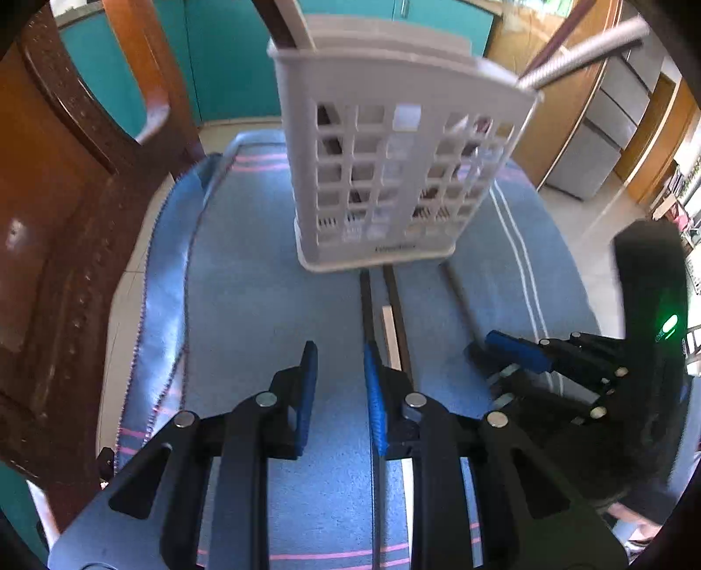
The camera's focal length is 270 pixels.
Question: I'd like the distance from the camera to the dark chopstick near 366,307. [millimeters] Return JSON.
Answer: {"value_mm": 189}

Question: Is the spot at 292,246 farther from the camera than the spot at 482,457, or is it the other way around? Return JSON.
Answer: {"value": "spot at 292,246"}

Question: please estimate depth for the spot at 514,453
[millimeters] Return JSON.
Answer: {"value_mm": 53}

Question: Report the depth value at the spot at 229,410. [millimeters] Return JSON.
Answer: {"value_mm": 142}

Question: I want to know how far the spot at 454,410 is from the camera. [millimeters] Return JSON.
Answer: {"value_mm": 153}

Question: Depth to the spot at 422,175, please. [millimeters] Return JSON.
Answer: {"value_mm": 136}

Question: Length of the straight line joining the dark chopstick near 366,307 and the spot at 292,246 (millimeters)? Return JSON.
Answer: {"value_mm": 74}

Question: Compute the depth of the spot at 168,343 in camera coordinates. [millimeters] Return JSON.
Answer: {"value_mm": 158}

